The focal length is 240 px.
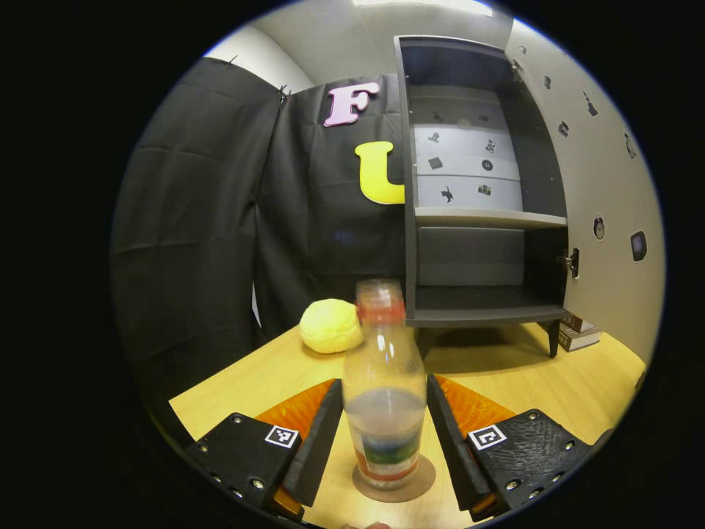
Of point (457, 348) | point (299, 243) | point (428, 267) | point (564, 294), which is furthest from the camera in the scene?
point (299, 243)

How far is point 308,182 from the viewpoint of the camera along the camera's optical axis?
0.997 metres

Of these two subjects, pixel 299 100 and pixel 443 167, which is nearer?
pixel 443 167

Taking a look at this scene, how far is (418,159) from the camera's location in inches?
27.18

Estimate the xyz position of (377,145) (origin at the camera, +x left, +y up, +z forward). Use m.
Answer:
(-0.093, 0.578, 0.880)

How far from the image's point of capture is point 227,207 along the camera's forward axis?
0.972 meters

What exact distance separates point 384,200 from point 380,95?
2.323 ft

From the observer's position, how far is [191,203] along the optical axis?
2.682ft

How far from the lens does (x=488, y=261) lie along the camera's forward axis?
25.92 inches

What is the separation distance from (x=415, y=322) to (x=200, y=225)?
97.0 cm

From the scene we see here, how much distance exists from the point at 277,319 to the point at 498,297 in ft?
3.314

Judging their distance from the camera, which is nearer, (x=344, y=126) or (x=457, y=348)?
(x=457, y=348)

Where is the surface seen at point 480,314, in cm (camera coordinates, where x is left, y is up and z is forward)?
(-25.5, -11.6, 40.9)

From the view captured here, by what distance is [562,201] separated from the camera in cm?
35.7

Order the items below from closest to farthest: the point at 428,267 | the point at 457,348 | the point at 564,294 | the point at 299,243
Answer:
the point at 564,294 → the point at 457,348 → the point at 428,267 → the point at 299,243

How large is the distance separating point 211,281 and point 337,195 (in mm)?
703

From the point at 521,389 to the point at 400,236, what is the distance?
0.730 meters

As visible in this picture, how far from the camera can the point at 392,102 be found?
88.2cm

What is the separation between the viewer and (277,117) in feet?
3.710

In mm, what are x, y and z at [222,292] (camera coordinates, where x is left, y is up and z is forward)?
(604, -143, 955)

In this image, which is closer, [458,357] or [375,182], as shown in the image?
[458,357]

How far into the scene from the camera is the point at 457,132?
0.633 metres

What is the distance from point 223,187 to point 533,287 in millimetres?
1336
